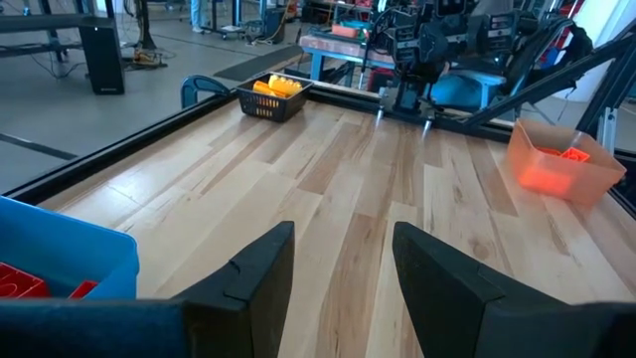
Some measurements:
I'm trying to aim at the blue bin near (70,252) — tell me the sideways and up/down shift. 204 millimetres left / 80 millimetres down
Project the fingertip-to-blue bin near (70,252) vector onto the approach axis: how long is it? 116 millimetres
